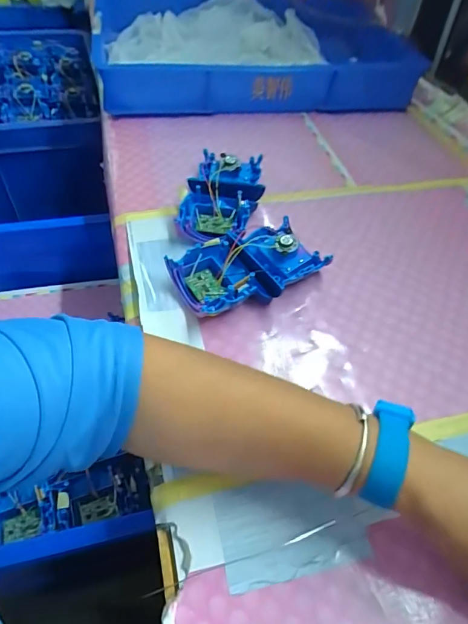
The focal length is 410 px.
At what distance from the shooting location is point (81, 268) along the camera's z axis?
0.694m

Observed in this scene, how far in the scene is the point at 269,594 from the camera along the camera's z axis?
0.280 metres

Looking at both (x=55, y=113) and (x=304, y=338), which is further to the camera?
(x=55, y=113)

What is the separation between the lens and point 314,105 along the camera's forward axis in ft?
2.208

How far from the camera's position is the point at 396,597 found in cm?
28.3

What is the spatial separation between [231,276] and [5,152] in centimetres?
56.4

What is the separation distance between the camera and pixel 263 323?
1.388 ft

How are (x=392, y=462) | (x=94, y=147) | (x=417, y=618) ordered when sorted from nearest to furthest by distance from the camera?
(x=392, y=462)
(x=417, y=618)
(x=94, y=147)

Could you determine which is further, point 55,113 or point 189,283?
point 55,113

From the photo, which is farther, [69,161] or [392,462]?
[69,161]

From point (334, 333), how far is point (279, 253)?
10.3 centimetres

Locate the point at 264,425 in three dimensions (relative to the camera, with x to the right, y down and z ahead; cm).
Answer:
(2.0, 7.4, 26.3)

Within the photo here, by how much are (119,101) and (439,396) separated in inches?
23.38

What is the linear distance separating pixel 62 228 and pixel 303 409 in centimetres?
52.9

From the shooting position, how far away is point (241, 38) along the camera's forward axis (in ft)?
2.489

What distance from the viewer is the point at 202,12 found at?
733 millimetres

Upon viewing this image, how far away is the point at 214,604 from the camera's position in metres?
0.274

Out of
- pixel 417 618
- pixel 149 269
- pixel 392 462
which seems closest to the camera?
pixel 392 462

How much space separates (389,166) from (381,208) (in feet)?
0.341

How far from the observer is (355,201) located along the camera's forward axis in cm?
54.8

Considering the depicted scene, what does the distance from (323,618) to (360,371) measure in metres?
0.200

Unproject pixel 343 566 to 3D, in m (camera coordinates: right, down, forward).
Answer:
(0.079, 0.183, 0.293)

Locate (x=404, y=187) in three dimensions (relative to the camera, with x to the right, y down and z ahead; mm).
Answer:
(240, -175, 573)
